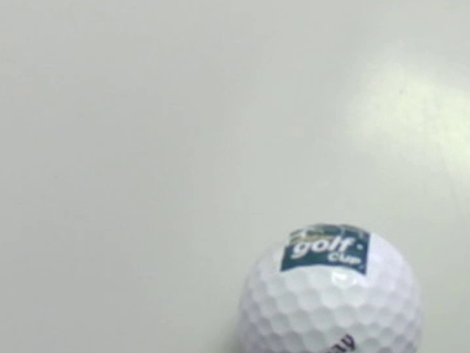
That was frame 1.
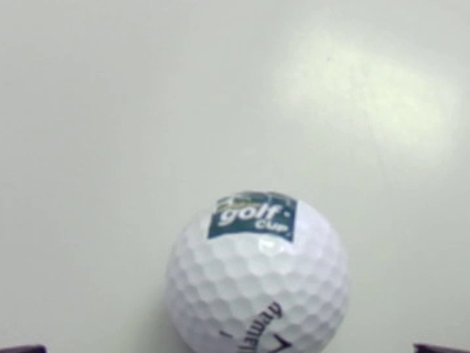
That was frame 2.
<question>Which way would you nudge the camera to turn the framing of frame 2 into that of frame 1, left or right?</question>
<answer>Left.</answer>
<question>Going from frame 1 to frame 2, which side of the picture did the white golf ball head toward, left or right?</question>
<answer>Left.</answer>
